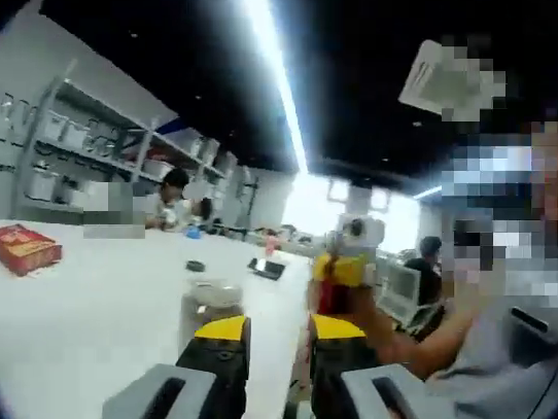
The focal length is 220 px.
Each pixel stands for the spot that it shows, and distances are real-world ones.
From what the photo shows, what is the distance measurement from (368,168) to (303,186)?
1.654 m

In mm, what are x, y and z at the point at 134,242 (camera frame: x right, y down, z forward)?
(-724, 156, 904)

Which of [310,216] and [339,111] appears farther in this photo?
[310,216]

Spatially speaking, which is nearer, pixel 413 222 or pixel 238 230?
pixel 238 230

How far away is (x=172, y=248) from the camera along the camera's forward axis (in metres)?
1.045

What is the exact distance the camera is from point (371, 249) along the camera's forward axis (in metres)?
0.262

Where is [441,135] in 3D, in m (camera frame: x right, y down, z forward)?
(2.280, -1.082, 2.320)

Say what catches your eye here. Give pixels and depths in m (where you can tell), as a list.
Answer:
- cup [209,306]: 0.195 m
- red pouch [326,297]
- red box [21,248]

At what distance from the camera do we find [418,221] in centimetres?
462.9

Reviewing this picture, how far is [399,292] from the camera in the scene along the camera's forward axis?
1.830 meters

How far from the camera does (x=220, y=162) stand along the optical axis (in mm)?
4771

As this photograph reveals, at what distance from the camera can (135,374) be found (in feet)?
0.594

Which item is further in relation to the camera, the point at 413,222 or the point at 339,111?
the point at 413,222

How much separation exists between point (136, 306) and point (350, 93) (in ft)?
8.969

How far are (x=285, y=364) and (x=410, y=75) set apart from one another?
2.217 m

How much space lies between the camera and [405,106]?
83.56 inches

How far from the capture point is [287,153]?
4.689 m

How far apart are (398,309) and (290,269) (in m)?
1.421
